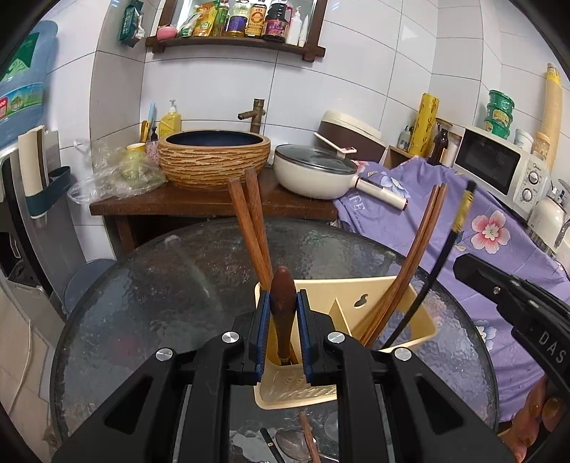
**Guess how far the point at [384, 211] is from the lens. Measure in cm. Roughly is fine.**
approx. 65 centimeters

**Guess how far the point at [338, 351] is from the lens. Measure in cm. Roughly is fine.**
approx. 7 centimeters

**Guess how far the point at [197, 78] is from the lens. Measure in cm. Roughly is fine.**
approx. 69 centimeters

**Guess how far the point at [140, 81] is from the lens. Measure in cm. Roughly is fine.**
approx. 60 centimeters

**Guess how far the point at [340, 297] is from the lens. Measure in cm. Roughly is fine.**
approx. 18 centimeters

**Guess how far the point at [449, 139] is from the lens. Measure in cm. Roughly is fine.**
approx. 73 centimeters

